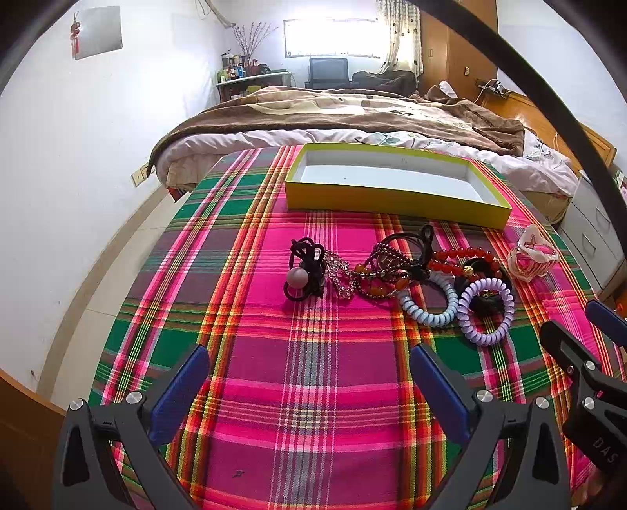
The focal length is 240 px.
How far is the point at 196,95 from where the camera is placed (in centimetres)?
155.4

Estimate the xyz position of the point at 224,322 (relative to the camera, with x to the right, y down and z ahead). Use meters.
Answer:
(-0.065, 0.036, 0.171)

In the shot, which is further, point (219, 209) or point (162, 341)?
point (219, 209)

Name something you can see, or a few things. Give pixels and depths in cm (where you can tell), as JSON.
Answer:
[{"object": "pink ball", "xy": [304, 275], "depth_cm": 16.9}, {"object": "yellow tray", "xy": [392, 204], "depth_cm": 24.2}, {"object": "plaid cloth", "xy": [314, 392], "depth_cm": 13.4}, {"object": "purple coil tie", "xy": [488, 310]}, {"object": "blue coil tie", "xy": [431, 302]}]

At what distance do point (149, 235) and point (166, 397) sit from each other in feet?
4.597

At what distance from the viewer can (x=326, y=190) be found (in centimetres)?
24.2

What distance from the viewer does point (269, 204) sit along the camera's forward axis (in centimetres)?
27.7

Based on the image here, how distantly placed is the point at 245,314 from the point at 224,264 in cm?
6.3

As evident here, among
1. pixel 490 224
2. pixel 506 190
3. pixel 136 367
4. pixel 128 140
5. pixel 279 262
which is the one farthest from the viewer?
pixel 128 140

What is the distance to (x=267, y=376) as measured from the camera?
0.142 m

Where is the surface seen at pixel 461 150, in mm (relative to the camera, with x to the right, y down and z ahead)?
(494, -407, 602)

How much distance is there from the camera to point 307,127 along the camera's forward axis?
0.681m

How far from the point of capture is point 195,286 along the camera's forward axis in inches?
7.72

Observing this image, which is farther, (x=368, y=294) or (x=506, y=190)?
(x=506, y=190)

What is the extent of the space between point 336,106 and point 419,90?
1846mm

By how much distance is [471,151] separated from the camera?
2.026ft

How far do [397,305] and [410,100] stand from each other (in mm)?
2093

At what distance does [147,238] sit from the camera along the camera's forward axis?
1.119 m
